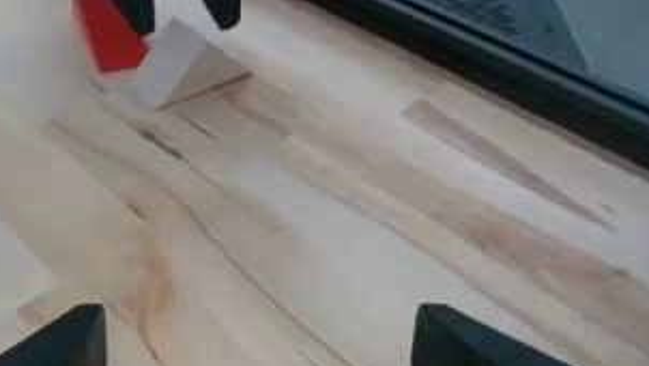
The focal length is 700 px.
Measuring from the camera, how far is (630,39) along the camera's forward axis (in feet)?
7.038

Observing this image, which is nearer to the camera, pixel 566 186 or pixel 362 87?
pixel 566 186

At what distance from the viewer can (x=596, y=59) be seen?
2.055m

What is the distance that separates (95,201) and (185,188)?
0.039 metres

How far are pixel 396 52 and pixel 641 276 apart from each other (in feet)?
0.559

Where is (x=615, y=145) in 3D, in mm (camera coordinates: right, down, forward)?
(130, -16, 347)

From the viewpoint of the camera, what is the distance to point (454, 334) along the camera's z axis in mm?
95

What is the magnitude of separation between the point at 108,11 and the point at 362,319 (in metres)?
0.225

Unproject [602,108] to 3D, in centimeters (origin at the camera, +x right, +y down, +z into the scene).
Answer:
(12.4, -3.3, 34.7)

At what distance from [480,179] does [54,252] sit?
7.35 inches

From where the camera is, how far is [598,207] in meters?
0.319

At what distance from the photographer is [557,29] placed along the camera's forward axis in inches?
38.96

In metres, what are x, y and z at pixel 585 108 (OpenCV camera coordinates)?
(0.118, -0.034, 0.351)

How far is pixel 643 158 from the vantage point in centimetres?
34.2

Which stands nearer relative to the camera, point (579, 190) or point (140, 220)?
point (140, 220)

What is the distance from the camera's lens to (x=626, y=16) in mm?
2238

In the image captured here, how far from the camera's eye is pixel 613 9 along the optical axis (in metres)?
2.266

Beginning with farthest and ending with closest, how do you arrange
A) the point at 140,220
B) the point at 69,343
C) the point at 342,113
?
the point at 342,113 → the point at 140,220 → the point at 69,343

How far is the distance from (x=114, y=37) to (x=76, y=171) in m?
0.099

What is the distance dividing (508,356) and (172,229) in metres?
0.210

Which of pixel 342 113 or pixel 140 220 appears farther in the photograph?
pixel 342 113

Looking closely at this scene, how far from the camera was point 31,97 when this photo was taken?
0.335 meters

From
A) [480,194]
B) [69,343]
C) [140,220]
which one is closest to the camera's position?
[69,343]
